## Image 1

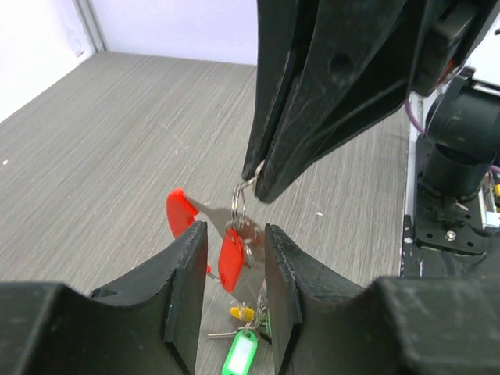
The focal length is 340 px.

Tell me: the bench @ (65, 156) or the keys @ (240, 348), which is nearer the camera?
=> the keys
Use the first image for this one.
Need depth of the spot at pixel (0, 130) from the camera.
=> 23.3 inches
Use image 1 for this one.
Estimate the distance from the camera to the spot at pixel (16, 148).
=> 21.8 inches
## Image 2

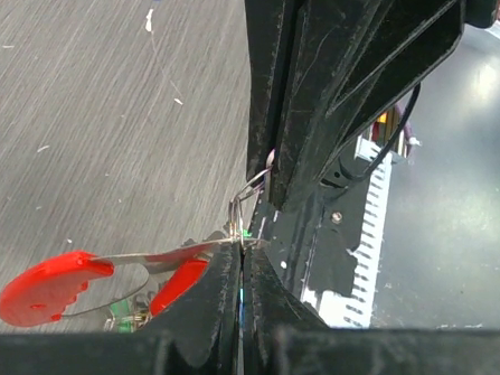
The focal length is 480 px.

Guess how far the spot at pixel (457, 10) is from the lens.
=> 5.4 inches
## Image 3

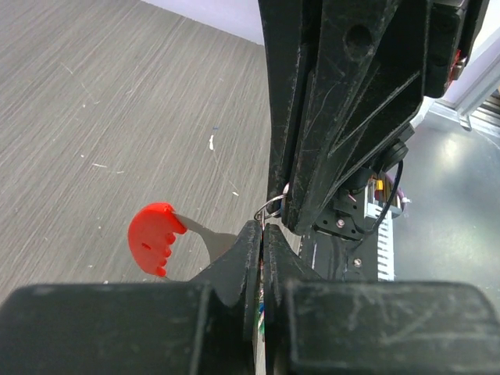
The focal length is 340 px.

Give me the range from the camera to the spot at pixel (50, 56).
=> 19.9 inches
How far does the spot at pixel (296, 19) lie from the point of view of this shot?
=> 4.1 inches
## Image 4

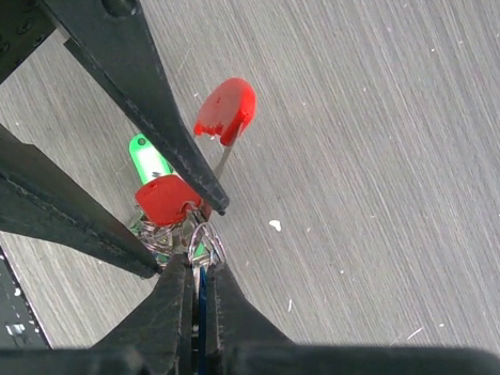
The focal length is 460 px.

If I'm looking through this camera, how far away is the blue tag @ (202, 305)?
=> 4.1 inches
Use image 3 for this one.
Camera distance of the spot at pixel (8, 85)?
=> 18.1 inches
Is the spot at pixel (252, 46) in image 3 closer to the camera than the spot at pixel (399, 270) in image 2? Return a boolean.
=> false
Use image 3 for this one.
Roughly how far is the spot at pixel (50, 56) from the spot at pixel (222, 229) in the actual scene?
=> 14.5 inches
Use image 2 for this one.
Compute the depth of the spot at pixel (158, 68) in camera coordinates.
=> 17.3 inches
